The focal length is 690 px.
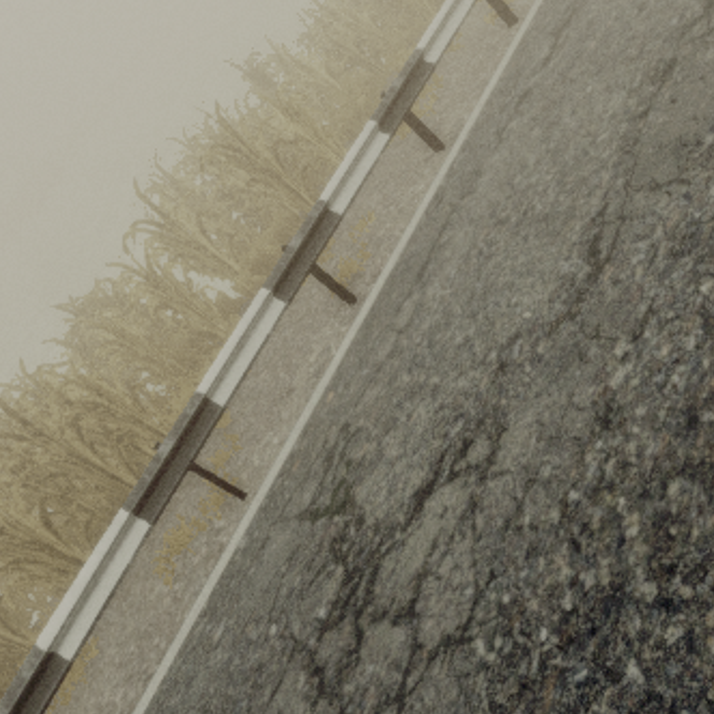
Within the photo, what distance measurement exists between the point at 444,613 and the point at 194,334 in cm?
603

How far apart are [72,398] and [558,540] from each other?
611 centimetres

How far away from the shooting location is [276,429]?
6519mm

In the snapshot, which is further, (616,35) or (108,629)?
(108,629)

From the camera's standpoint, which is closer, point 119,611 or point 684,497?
point 684,497

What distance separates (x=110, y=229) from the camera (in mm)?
24570

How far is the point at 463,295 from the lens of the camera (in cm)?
512

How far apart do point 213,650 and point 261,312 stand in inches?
98.5

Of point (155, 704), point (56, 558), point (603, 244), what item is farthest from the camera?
point (56, 558)

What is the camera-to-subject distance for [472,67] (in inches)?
309

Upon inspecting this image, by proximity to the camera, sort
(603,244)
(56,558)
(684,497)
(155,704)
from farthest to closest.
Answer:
(56,558) → (155,704) → (603,244) → (684,497)

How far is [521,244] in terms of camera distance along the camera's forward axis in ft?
16.1

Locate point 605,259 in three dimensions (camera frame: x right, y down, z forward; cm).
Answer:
(153, -62, 418)

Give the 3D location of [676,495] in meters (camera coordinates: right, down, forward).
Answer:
(1.39, 0.57, 3.13)

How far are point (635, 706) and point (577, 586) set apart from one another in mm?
515

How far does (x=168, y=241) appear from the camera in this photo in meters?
8.79

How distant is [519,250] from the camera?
16.0 feet

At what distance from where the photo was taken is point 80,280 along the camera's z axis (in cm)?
2270

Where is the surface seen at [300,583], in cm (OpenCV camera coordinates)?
(-37, 141, 478)

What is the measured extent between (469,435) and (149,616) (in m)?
3.67

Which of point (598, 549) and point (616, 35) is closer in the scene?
point (598, 549)

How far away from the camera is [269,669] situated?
4.56 m
